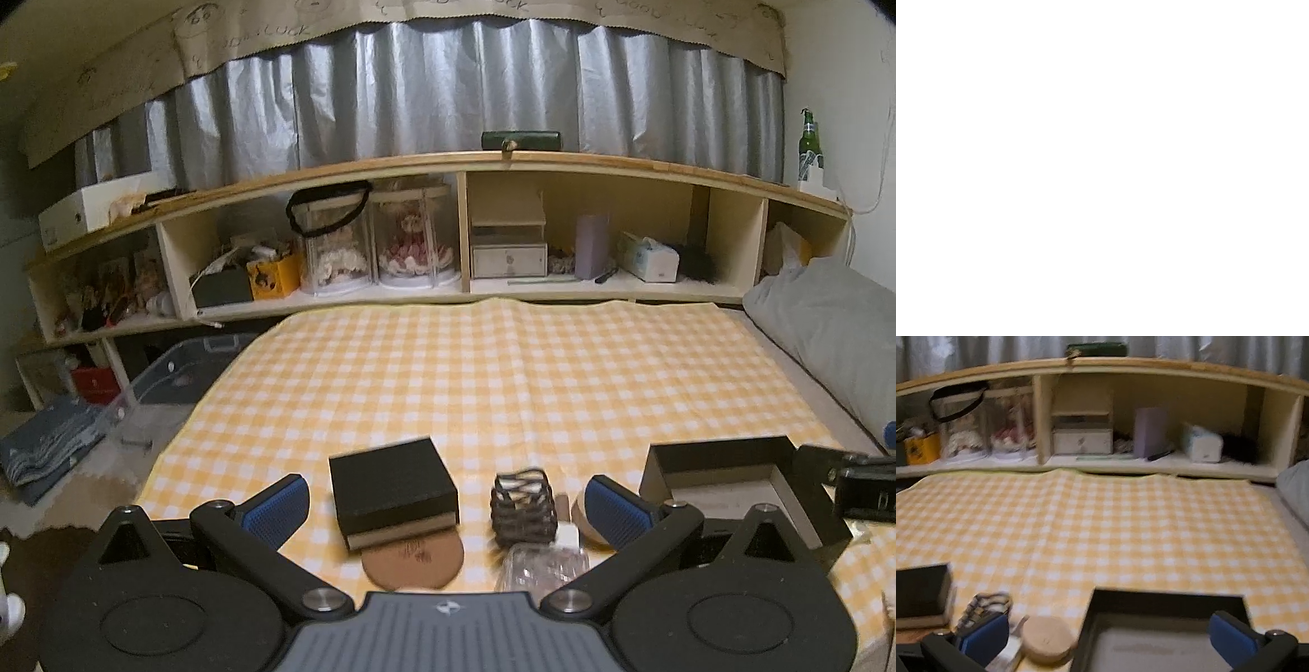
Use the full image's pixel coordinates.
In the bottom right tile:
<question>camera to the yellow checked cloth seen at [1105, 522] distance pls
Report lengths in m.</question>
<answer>Around 0.64 m</answer>
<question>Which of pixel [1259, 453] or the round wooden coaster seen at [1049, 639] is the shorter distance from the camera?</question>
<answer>The round wooden coaster seen at [1049, 639]</answer>
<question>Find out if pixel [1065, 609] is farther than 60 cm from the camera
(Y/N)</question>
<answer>N</answer>
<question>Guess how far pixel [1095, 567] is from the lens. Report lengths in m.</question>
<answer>Around 0.52 m</answer>
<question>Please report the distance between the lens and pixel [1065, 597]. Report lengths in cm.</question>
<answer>Around 46 cm</answer>
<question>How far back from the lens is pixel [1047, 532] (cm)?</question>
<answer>Around 60 cm</answer>
